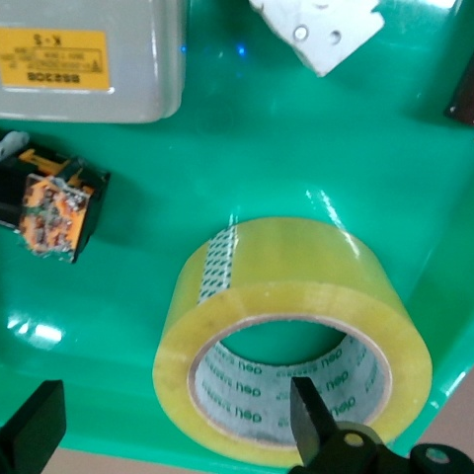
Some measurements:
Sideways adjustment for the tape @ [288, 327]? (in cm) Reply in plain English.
Looks like 5.5 cm to the right.
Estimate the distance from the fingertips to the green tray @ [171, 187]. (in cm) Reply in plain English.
About 8.6 cm from the green tray @ [171, 187].
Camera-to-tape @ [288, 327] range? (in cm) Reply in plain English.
20.2 cm, roughly.
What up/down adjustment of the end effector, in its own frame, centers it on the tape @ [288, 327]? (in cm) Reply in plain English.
Go 1.3 cm up.
